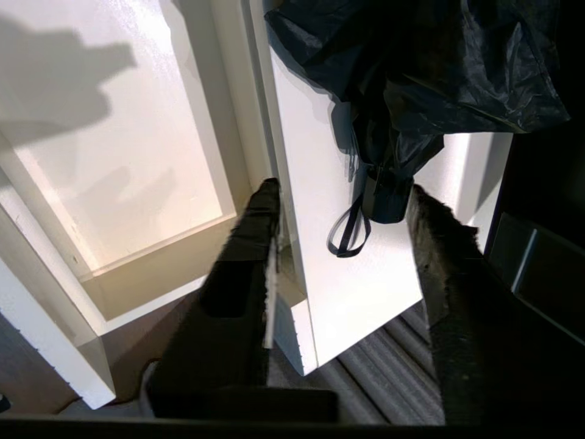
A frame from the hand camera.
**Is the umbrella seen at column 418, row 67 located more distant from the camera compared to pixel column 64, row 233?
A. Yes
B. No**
B. No

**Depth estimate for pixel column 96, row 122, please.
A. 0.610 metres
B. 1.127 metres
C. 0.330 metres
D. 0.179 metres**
C. 0.330 metres

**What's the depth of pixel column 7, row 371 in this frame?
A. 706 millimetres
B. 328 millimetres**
A. 706 millimetres

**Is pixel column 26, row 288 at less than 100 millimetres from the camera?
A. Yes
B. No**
B. No

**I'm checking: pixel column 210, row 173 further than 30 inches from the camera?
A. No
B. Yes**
A. No

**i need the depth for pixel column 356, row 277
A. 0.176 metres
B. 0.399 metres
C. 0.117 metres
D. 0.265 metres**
B. 0.399 metres

